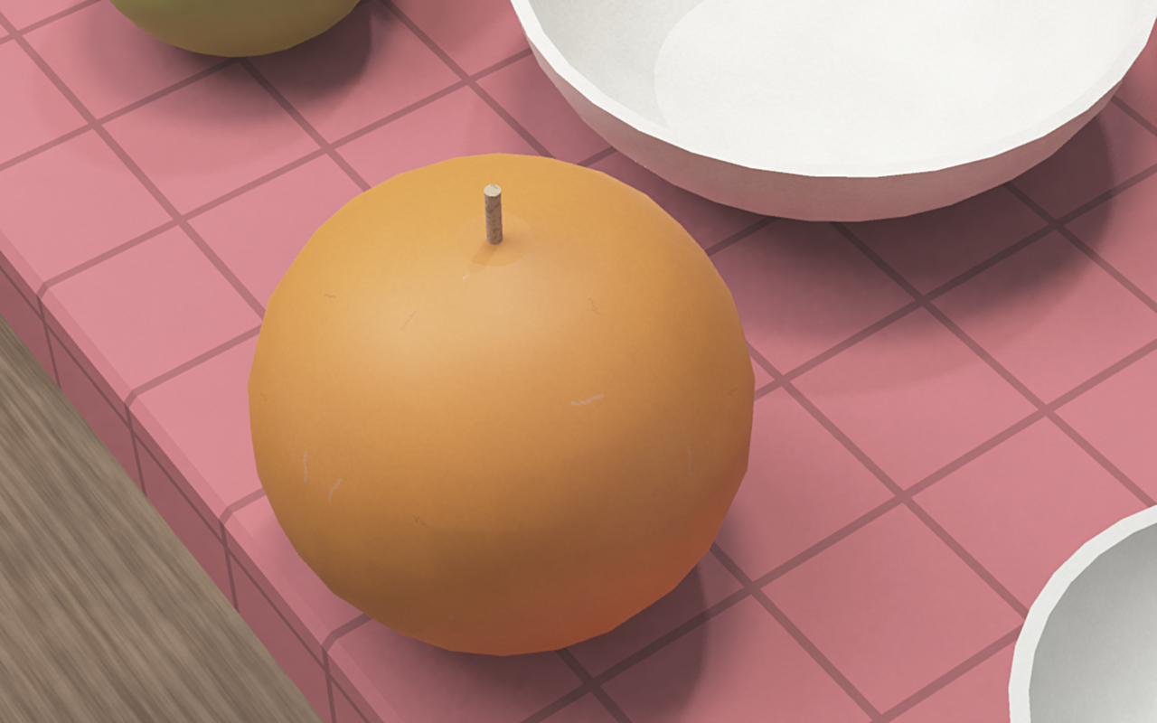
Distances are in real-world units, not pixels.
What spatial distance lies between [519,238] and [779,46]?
0.151 meters

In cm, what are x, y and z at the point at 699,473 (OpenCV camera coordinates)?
(1.8, 1.7, 40.2)

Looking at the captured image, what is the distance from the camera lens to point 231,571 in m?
0.470

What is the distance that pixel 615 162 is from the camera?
51.8 centimetres

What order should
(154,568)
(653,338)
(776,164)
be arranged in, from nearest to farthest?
(653,338) < (776,164) < (154,568)

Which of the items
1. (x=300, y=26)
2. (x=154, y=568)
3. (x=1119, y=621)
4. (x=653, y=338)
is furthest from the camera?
(x=154, y=568)

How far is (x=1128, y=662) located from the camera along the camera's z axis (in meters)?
0.425

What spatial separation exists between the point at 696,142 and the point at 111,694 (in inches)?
43.82

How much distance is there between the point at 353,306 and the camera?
397mm

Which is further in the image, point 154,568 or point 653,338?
point 154,568

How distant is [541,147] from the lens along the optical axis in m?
0.521

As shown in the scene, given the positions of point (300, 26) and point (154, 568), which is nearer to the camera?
point (300, 26)

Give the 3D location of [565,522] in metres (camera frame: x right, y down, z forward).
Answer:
(-0.002, 0.024, 0.391)

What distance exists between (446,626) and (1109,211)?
173 millimetres

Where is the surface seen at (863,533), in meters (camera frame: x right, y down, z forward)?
(0.049, 0.030, 0.455)

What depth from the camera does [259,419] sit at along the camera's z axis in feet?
1.348

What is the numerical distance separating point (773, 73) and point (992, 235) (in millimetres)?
58

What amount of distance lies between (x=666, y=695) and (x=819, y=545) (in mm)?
41

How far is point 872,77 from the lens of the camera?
1.731 feet

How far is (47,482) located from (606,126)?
1.198 metres

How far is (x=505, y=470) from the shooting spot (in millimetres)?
387

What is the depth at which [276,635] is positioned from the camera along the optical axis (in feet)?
1.525
